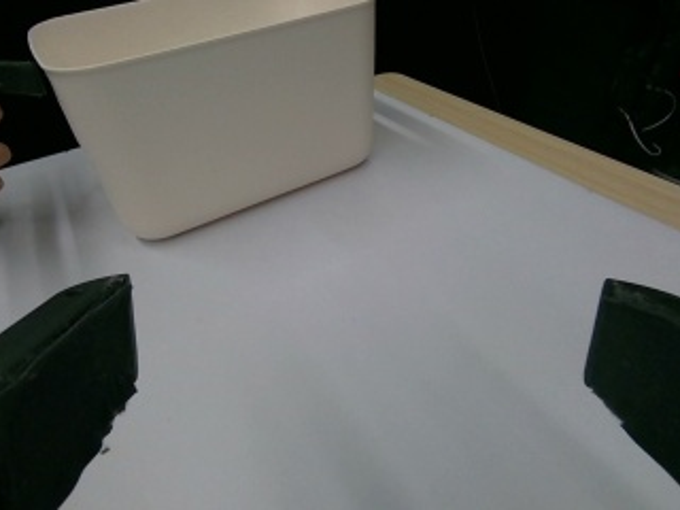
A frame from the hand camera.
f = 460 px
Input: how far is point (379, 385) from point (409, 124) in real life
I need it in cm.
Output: 33.4
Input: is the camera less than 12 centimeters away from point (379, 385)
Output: No
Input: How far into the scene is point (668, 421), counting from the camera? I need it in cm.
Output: 7.0
